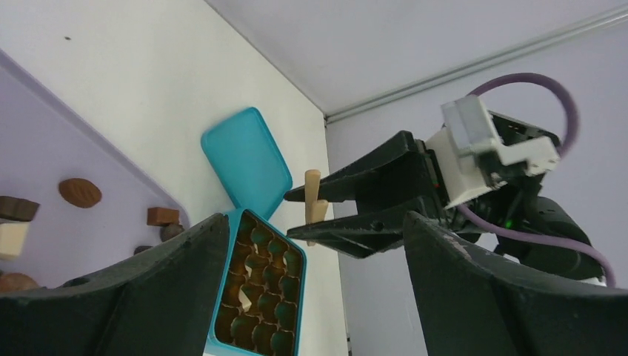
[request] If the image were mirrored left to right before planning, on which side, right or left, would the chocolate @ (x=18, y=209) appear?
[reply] Right.
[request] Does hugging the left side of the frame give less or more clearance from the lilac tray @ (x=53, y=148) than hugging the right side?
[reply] Less.
